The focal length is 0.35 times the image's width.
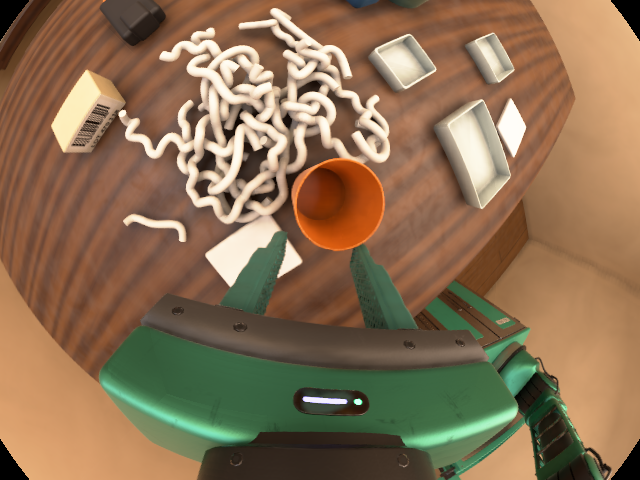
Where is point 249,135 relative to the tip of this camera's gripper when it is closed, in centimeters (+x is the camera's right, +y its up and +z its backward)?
(-7.2, 11.6, 0.0)

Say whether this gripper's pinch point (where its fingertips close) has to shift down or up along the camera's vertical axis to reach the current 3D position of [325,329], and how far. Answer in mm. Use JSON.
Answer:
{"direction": "down", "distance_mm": 22}

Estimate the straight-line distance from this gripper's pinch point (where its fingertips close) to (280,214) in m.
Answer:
0.088

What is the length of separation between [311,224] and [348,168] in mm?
73

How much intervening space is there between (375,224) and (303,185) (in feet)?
0.347

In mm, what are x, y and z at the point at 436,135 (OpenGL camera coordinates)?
(171, 153, -278)

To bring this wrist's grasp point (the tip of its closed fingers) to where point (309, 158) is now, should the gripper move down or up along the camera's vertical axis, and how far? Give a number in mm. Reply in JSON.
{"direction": "up", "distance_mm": 105}

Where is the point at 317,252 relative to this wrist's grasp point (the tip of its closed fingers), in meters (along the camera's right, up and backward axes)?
(-0.003, -0.008, -0.088)

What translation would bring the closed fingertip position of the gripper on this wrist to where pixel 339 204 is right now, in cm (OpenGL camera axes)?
(2.4, 5.2, -6.5)

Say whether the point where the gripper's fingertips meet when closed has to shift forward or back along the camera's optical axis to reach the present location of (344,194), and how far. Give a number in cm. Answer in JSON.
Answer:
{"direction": "forward", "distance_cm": 6.2}

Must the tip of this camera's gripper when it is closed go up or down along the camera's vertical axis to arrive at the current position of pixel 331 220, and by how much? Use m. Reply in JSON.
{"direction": "up", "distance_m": 0.031}

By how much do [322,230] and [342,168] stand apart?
67 millimetres

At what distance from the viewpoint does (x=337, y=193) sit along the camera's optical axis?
268 mm

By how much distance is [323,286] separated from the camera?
31.3 centimetres

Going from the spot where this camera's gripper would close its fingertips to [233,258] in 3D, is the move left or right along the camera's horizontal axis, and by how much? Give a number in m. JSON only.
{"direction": "left", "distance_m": 0.106}

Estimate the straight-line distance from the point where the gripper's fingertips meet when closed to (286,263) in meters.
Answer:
0.086

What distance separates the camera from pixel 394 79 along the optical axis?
22.5 centimetres

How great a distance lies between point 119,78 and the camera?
165 mm

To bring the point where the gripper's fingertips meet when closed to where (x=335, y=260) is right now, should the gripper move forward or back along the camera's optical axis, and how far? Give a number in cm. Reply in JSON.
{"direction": "forward", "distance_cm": 9.6}

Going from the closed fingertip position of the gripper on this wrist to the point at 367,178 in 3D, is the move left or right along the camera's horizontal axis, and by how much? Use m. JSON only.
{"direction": "right", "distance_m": 0.043}
